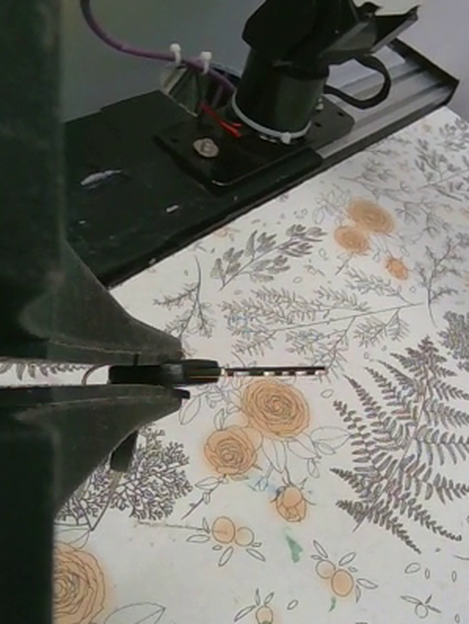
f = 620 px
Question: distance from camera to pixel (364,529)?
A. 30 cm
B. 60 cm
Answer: A. 30 cm

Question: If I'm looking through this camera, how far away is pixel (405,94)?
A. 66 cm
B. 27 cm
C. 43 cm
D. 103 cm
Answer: A. 66 cm

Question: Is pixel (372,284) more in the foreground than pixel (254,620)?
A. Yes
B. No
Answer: B. No

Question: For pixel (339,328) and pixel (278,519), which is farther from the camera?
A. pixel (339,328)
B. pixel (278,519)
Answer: A. pixel (339,328)

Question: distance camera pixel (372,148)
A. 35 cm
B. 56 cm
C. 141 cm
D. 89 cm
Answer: B. 56 cm

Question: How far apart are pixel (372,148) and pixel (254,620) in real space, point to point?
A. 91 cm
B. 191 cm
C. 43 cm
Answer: C. 43 cm

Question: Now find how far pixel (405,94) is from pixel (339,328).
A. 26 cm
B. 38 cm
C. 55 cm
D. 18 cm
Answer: B. 38 cm

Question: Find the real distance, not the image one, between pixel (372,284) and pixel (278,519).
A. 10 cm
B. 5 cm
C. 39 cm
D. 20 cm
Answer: D. 20 cm

